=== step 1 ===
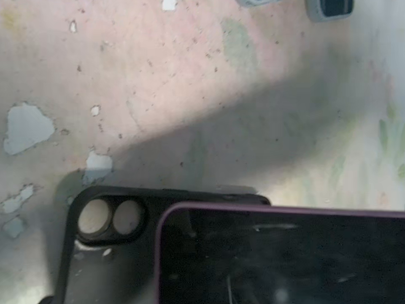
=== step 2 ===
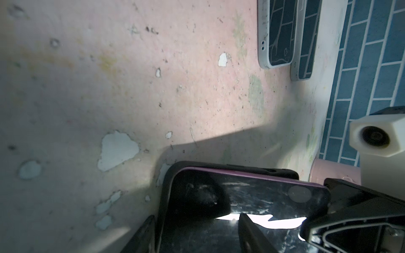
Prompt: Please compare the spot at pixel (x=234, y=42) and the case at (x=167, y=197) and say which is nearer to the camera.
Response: the case at (x=167, y=197)

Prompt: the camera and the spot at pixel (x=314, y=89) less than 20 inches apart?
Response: yes

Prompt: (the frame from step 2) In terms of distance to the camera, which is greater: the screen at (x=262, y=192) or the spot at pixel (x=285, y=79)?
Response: the spot at pixel (x=285, y=79)

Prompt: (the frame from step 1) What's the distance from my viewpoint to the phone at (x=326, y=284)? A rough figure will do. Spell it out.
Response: five inches

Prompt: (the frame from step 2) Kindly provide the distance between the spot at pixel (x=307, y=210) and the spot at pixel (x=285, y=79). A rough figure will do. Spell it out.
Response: six inches

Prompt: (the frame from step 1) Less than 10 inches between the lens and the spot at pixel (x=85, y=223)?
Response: yes

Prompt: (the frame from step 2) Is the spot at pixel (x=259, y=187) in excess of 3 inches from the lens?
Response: yes

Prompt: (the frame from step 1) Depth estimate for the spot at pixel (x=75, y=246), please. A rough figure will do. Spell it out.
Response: five inches

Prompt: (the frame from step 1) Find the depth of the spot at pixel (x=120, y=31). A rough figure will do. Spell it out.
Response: five inches

